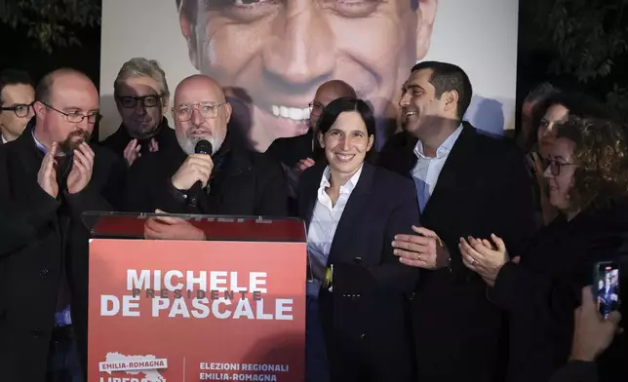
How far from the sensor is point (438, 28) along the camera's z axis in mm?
3658

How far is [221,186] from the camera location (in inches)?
104

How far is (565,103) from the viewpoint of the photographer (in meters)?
3.00

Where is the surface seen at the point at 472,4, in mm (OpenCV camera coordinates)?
(892, -1051, 3643)

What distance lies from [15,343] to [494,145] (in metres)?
2.11

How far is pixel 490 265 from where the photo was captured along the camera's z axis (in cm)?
221

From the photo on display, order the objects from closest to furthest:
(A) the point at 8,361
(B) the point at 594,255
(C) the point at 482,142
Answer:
(B) the point at 594,255 < (A) the point at 8,361 < (C) the point at 482,142

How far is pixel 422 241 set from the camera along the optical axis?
233 centimetres

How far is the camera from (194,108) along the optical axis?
9.26 ft

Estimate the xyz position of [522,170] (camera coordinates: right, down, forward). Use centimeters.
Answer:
(91, -9, 282)

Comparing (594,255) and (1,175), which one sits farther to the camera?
(1,175)

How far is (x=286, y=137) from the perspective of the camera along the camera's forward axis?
3.70 meters

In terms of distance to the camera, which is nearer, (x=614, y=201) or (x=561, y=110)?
(x=614, y=201)

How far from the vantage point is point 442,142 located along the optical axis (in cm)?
293

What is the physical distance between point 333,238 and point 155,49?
185cm

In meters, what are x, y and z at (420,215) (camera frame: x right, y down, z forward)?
(0.47, 0.11, 2.83)

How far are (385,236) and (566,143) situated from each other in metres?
0.72

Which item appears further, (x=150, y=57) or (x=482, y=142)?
(x=150, y=57)

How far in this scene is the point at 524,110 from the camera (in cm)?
348

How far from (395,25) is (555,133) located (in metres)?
1.63

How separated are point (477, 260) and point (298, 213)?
0.76 meters

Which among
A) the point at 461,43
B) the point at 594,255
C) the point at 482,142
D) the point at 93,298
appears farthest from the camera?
the point at 461,43

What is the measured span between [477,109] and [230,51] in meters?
1.44
